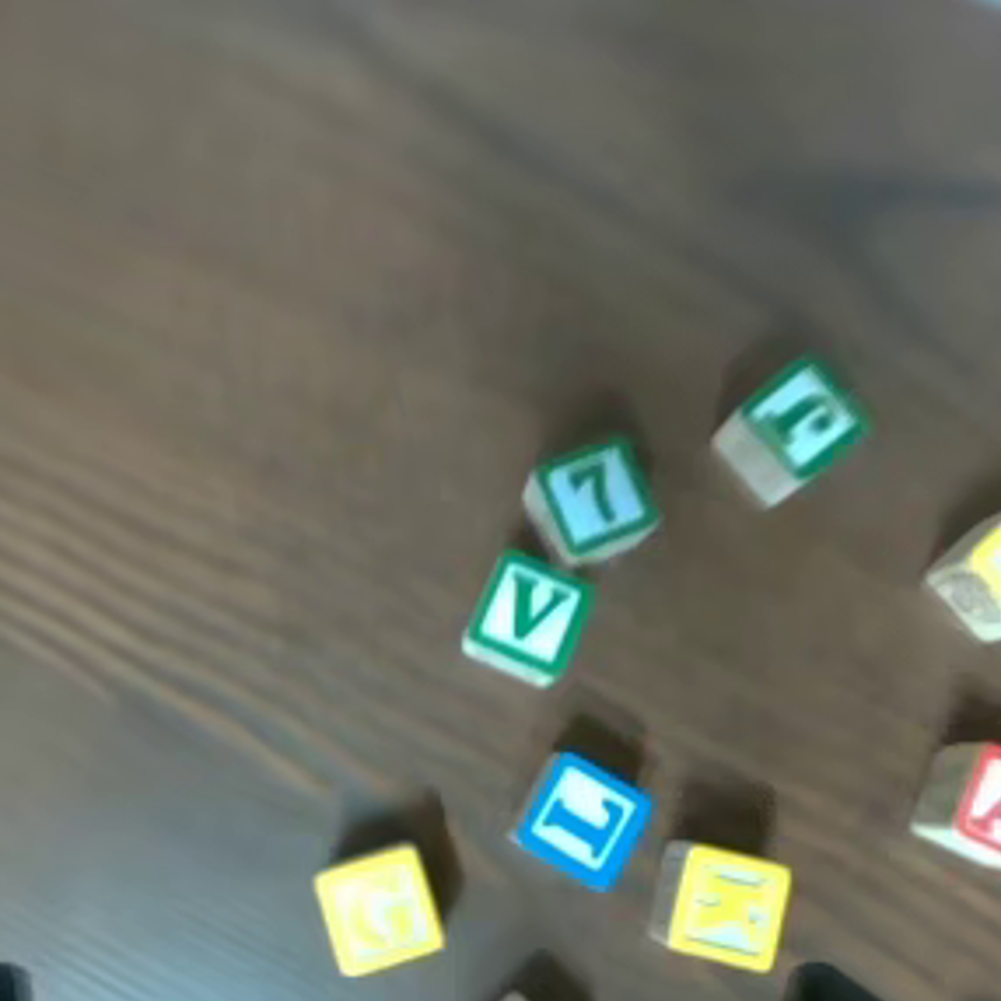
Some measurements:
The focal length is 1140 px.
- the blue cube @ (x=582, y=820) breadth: 3.2 cm
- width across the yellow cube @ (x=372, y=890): 3.1 cm
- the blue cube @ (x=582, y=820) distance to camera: 32.6 cm
